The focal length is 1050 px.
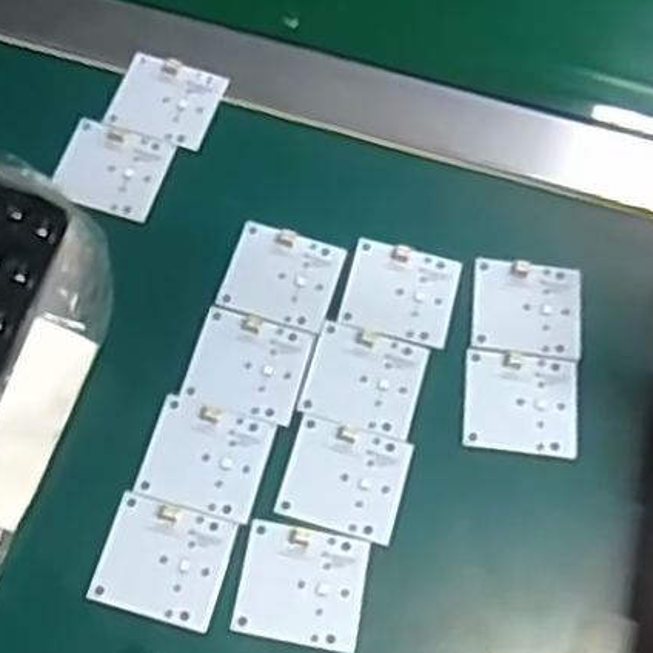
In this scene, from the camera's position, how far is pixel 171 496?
16.35 inches

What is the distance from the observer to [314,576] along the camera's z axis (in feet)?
1.333

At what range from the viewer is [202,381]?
1.434ft

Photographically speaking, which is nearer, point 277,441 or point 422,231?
point 277,441

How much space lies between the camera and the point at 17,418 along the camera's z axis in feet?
1.303

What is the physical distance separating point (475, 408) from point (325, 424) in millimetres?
63

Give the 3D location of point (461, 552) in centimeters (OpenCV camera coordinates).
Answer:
(5.3, 9.0, 41.9)

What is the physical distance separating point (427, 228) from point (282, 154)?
0.248ft

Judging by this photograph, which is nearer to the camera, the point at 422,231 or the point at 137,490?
the point at 137,490

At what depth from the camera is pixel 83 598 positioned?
396 mm

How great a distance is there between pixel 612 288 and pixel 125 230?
0.714 feet

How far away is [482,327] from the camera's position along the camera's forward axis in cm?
45.7

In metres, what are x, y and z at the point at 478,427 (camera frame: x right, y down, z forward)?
(0.063, 0.042, 0.438)

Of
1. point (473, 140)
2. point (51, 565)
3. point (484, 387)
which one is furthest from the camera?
point (473, 140)

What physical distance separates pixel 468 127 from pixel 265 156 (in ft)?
0.329

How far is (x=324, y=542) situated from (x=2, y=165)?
207 millimetres

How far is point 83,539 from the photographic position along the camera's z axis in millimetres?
404

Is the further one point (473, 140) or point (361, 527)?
point (473, 140)

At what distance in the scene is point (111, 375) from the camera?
430mm

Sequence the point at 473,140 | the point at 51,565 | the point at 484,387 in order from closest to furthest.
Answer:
the point at 51,565 → the point at 484,387 → the point at 473,140

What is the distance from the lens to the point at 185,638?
1.290 feet

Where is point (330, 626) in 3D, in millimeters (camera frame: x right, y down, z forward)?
(1, 114, 398)

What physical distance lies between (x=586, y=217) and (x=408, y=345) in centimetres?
11.1
